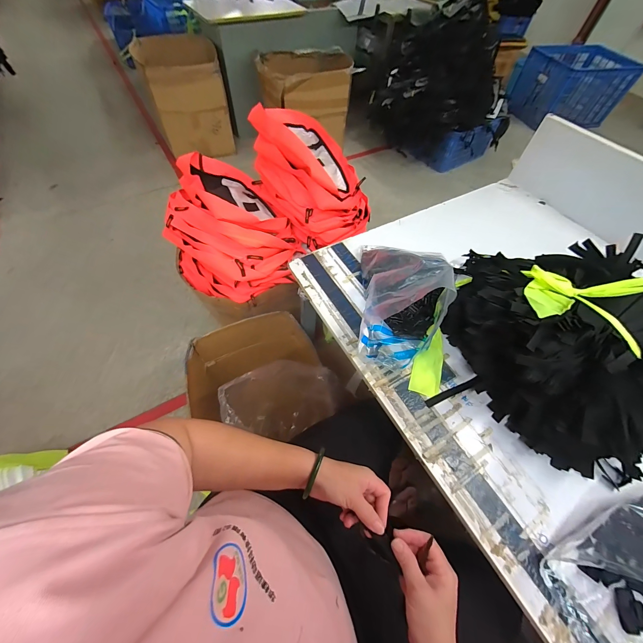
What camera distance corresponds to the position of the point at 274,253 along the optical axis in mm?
879

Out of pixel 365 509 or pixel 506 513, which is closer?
pixel 365 509

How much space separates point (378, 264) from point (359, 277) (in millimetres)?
62

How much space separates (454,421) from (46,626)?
1.858ft

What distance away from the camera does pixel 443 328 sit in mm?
649

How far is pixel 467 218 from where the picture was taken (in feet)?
2.73

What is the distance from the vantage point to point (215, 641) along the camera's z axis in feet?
0.56

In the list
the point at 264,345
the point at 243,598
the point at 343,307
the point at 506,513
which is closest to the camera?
the point at 243,598

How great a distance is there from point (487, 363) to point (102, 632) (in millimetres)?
602

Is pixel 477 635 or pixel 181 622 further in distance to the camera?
pixel 477 635

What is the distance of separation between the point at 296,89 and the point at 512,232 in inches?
85.57

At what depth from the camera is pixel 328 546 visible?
0.46 meters

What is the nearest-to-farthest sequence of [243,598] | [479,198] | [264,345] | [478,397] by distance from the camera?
[243,598]
[478,397]
[479,198]
[264,345]

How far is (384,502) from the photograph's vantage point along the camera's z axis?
402mm

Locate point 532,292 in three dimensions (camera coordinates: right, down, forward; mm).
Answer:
(379, -52, 503)

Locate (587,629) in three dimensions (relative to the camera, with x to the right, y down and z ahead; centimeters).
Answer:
(36.7, 42.4, 38.6)

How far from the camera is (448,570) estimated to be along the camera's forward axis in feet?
1.13

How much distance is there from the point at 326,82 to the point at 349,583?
2.79 meters

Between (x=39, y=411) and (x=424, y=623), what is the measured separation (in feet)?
5.96

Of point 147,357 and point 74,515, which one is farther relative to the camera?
point 147,357

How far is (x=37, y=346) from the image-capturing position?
5.162 feet

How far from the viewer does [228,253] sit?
845mm

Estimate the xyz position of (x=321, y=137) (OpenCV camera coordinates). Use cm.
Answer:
(0.1, -66.5, 101.3)
